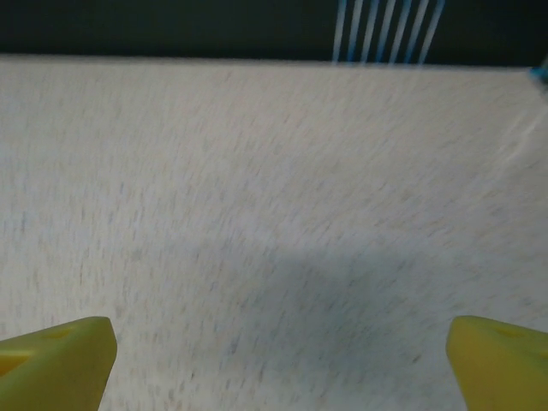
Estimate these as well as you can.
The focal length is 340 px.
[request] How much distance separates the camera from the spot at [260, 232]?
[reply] Around 10.3 in.
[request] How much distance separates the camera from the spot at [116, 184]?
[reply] Around 11.6 in.
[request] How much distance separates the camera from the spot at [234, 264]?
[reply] Around 9.6 in.
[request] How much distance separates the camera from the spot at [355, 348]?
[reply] Around 8.1 in.
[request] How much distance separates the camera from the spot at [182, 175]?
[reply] Around 11.9 in.
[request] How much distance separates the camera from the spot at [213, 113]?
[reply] Around 14.1 in.
